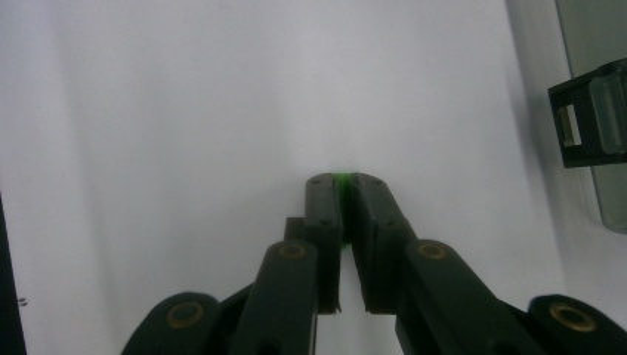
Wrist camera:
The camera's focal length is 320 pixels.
Estimate depth: the spot at (185, 181). Measure in mm.
Answer:
The camera is 108 millimeters from the spot at (185, 181).
Estimate depth: the spot at (500, 247). Measure in mm.
Answer:
The camera is 107 millimeters from the spot at (500, 247).
Estimate depth: the spot at (77, 164). Measure in mm.
Answer:
The camera is 108 millimeters from the spot at (77, 164).
Estimate depth: the spot at (482, 253). Measure in mm.
Answer:
The camera is 107 millimeters from the spot at (482, 253).
Estimate depth: the spot at (292, 33). Measure in mm.
Answer:
The camera is 108 millimeters from the spot at (292, 33).
